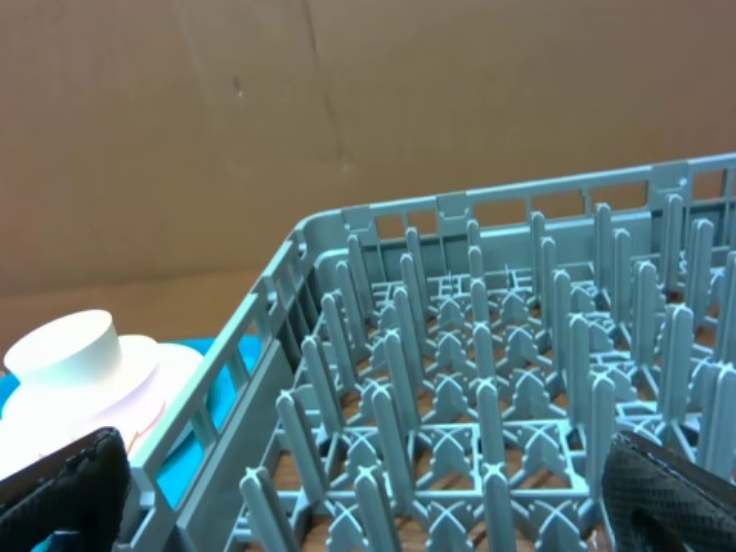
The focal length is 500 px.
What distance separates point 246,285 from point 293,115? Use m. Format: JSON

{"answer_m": 0.219}

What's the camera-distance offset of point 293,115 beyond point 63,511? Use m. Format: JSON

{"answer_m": 0.503}

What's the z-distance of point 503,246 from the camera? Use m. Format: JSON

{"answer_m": 0.476}

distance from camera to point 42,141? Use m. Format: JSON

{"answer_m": 0.650}

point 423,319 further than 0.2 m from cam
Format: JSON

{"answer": true}

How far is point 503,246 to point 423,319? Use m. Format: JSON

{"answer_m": 0.114}

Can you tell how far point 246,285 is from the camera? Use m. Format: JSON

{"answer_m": 0.635}

